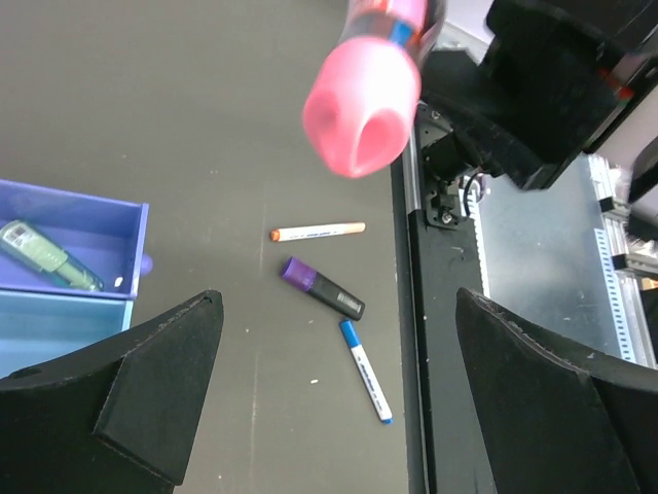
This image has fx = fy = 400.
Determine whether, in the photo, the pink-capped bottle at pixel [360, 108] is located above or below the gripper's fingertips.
Above.
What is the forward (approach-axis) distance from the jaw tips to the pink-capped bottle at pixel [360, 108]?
0.046 meters.
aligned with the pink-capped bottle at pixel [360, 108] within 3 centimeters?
No
